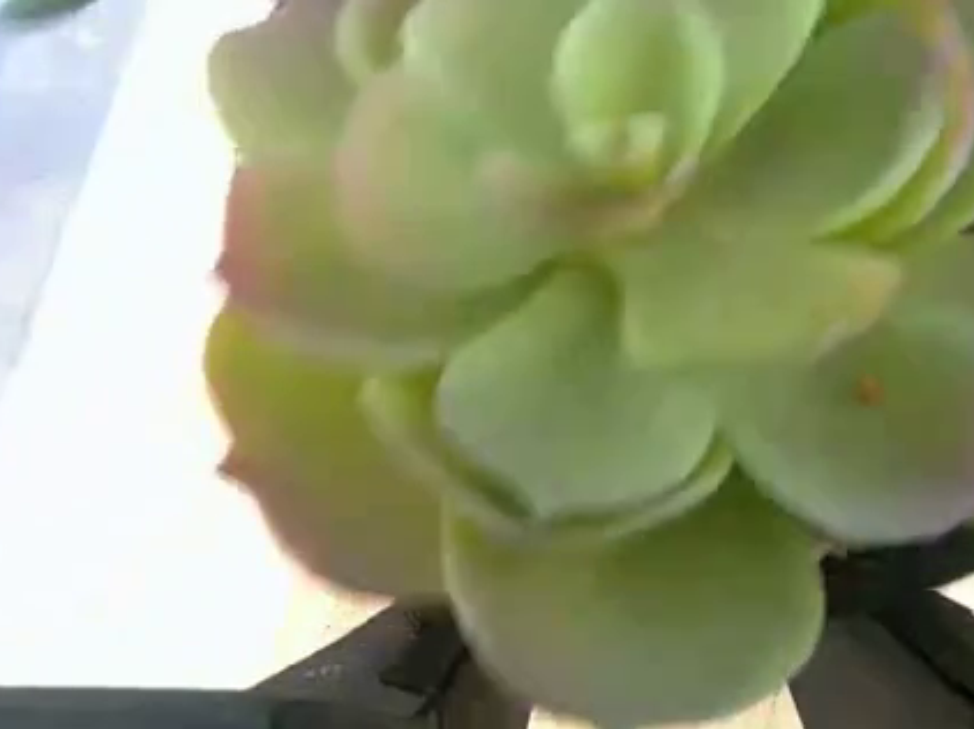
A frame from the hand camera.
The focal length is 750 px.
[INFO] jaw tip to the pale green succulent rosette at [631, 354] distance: 55 mm
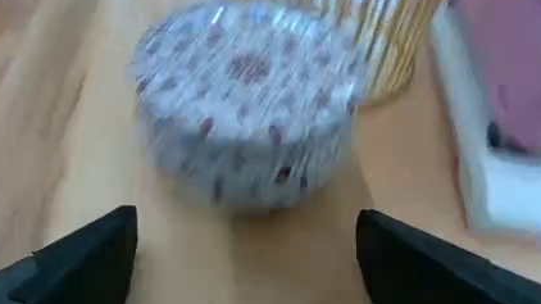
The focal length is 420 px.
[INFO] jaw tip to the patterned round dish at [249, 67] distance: 42 mm
